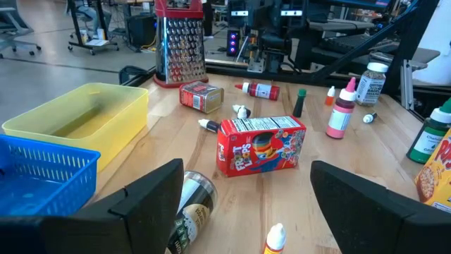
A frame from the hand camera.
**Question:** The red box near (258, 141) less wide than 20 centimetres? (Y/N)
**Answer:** Y

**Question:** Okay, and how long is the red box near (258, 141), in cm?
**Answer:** Approximately 11.8 centimetres.

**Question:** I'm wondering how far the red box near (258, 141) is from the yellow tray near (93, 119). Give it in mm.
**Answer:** About 291 millimetres, straight-line.

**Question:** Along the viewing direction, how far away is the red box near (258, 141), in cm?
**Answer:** Close to 29.6 centimetres.

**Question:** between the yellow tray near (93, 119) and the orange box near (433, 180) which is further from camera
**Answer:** The yellow tray is the more distant one.

